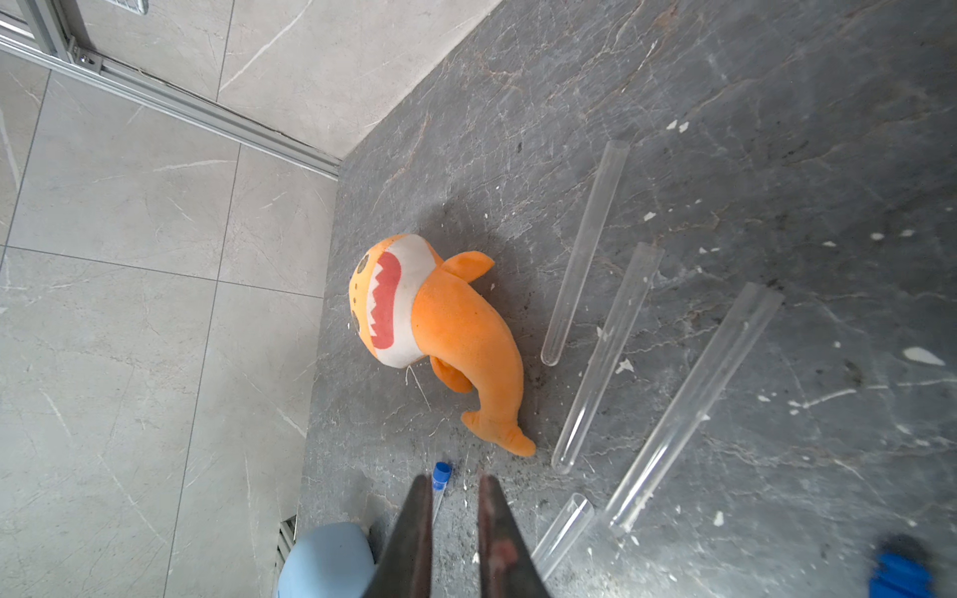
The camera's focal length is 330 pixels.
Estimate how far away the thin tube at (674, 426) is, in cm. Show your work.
Physical size ≈ 15.0 cm
Opposite edges: (609, 525), (767, 288)
Size in the image = √((767 - 609)² + (525 - 288)²) = 285 px
Distance = focal length · physical size / size in the image = 330 · 15.0 / 285 = 17.4 cm
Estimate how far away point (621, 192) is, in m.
0.224
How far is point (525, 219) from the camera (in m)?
0.288
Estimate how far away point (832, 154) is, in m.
0.151
